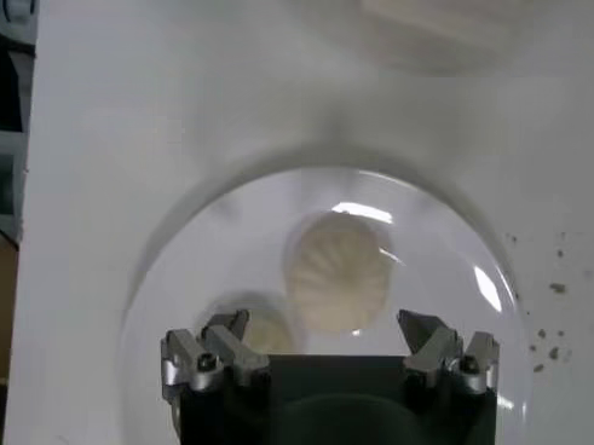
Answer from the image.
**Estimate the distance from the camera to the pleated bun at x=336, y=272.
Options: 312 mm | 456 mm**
312 mm

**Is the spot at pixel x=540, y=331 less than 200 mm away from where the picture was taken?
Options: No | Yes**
No

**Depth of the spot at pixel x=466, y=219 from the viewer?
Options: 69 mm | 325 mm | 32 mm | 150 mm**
325 mm

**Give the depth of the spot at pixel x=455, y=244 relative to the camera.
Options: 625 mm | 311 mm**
311 mm

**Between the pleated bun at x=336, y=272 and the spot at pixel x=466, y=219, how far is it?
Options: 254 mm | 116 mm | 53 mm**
116 mm

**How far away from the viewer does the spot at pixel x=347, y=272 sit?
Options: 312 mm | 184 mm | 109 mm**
312 mm

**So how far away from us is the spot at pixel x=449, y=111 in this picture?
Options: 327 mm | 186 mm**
327 mm

